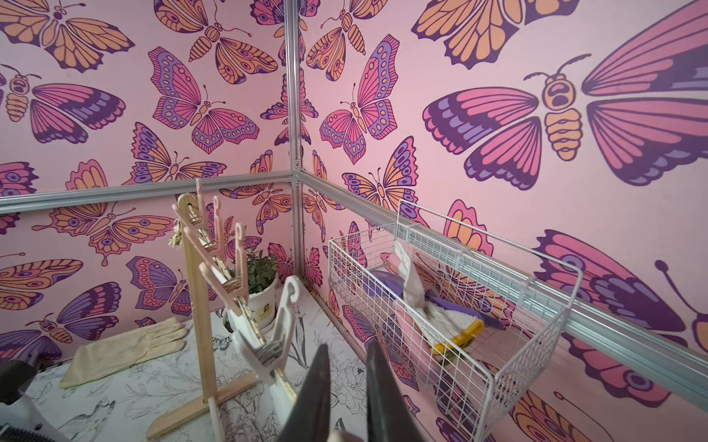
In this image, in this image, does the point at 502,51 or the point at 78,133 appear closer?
the point at 502,51

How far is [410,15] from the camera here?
423 millimetres

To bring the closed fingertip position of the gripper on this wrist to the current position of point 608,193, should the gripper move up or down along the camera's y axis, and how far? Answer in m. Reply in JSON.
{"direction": "up", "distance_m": 0.073}

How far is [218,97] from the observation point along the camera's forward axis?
70.4 cm

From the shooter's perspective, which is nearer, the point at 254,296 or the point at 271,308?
the point at 254,296

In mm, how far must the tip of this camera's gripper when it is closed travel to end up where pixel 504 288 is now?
309

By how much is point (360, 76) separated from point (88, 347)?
953 mm

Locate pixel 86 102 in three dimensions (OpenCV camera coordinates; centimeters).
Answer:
(-60.0, -24.4, 57.1)

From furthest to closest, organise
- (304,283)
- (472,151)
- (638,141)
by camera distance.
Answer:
(304,283), (472,151), (638,141)

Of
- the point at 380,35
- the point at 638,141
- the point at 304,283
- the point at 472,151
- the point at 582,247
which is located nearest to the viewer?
the point at 638,141

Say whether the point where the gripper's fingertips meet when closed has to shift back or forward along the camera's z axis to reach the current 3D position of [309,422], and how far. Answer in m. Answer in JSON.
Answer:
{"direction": "back", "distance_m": 0.034}

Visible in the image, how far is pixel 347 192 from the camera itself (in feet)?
2.102

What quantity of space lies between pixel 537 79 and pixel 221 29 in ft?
2.442

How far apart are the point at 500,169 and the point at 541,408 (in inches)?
12.38

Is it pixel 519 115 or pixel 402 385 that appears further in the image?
pixel 402 385

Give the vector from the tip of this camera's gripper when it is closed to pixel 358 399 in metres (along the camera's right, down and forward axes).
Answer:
(0.025, 0.347, 0.485)

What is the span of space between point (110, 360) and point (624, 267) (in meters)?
1.013

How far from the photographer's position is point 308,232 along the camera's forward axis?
3.040 feet

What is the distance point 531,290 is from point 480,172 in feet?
0.529

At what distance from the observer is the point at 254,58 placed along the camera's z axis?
0.724 meters

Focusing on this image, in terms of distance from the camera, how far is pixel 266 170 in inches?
32.93

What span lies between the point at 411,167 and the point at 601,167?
0.856 feet

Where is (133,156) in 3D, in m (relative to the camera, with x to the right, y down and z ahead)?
(-0.551, -0.145, 0.640)

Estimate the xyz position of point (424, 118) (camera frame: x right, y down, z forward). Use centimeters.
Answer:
(13.4, -15.9, 43.1)

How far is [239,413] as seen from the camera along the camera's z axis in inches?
21.38

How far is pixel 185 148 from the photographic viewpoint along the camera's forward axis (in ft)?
2.290

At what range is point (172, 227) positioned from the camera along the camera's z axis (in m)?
0.732
